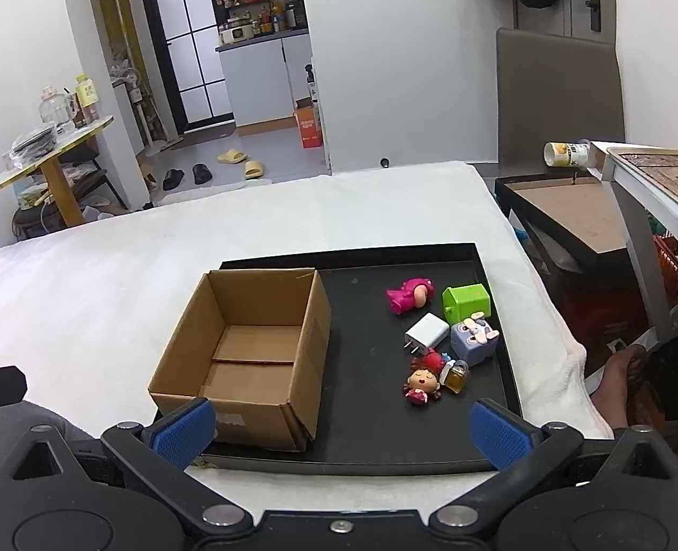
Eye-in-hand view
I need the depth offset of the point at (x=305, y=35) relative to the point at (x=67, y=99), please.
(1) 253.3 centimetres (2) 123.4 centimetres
2
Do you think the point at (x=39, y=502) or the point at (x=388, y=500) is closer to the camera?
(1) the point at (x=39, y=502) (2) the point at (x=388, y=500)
1
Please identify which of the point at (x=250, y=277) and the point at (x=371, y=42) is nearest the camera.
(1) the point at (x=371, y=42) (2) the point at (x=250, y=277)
2
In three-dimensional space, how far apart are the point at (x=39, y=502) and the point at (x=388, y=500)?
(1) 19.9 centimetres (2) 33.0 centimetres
2
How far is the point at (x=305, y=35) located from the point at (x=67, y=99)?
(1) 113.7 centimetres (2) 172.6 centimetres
2
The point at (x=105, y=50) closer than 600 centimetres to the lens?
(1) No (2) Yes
2
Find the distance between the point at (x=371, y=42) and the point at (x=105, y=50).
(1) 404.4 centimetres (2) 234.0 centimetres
2
